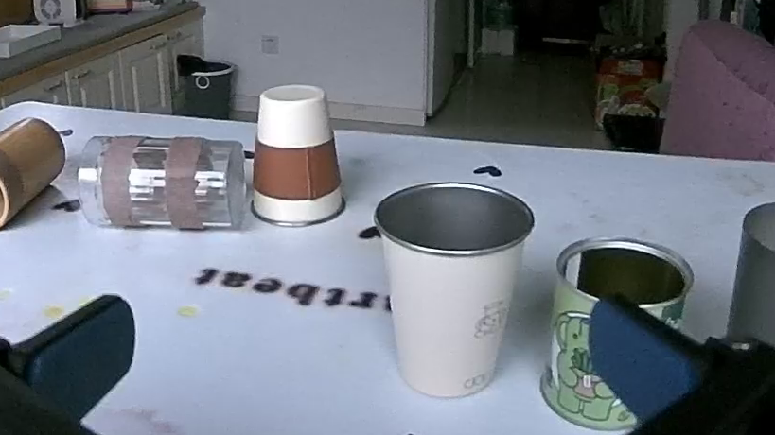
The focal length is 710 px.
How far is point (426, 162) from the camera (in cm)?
71.0
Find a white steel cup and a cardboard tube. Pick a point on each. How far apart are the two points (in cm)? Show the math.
White steel cup: pixel (459, 283), depth ≈ 33.5 cm
Cardboard tube: pixel (2, 172), depth ≈ 53.9 cm
Gap across the image ≈ 35.5 cm
Depth gap = 53.9 − 33.5 = 20.4 cm
Total distance = √(gap across the image² + depth gap²) = √(35.5² + 20.4²) = 40.9 cm
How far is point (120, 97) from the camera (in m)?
2.680
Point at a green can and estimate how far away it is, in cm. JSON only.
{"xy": [648, 274], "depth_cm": 35.8}
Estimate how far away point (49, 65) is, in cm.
221.4
